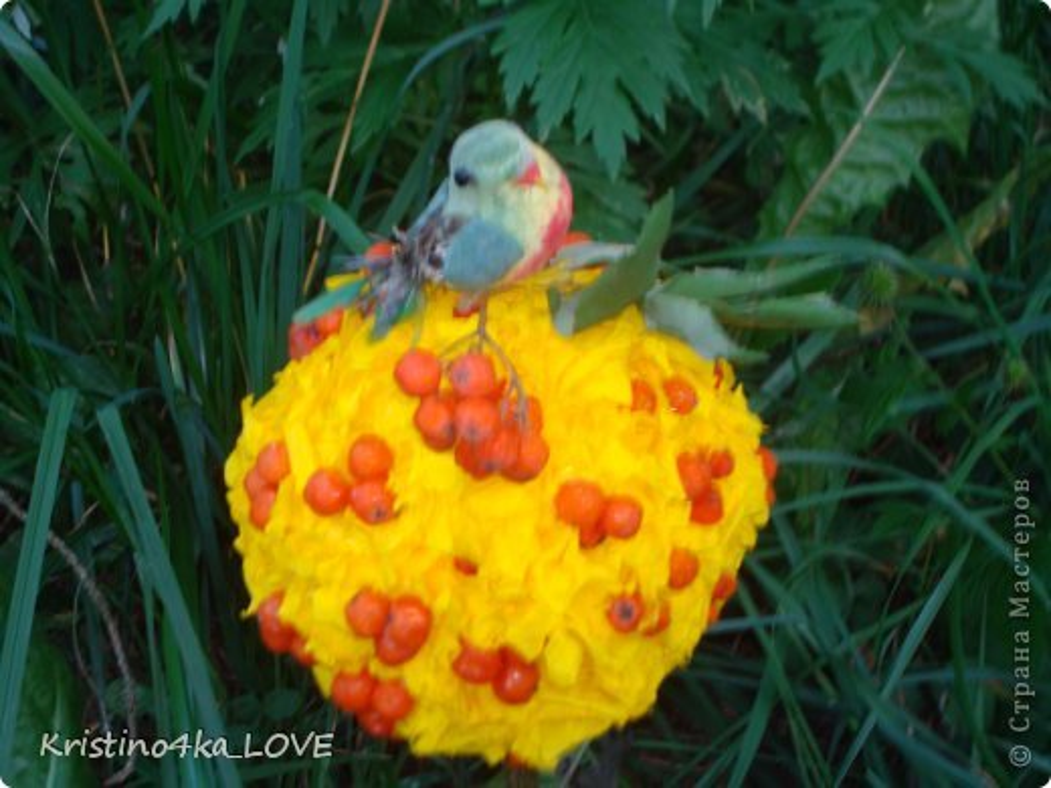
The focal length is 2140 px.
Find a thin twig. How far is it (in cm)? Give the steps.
Location: (843, 146)
Edge pixels: (787, 237), (904, 47)
Apparent size = √((904 − 787)² + (237 − 47)²) = 223 px
Real size ≈ 6.6 cm
Depth = focal length × real size / apparent size = 2140 × 6.6 / 223 = 63.3 cm
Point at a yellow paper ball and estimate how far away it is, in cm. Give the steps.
Location: (502, 530)
Edge pixels: (243, 558), (769, 498)
Apparent size = √((769 − 243)² + (558 − 498)²) = 529 px
Real size ≈ 10.5 cm
Depth = focal length × real size / apparent size = 2140 × 10.5 / 529 = 42.5 cm
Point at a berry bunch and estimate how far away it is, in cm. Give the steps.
Location: (473, 415)
Edge pixels: (401, 358), (542, 469)
Apparent size = √((542 − 401)² + (469 − 358)²) = 179 px
Real size ≈ 3.5 cm
Depth = focal length × real size / apparent size = 2140 × 3.5 / 179 = 41.8 cm
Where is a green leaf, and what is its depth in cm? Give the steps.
Location: (744, 279)
Edge pixels: (663, 289), (841, 265)
Apparent size = √((841 − 663)² + (289 − 265)²) = 180 px
Real size ≈ 3.6 cm
Depth = focal length × real size / apparent size = 2140 × 3.6 / 180 = 42.8 cm
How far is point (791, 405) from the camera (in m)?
0.59
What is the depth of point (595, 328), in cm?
43.0
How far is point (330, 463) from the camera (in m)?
0.42
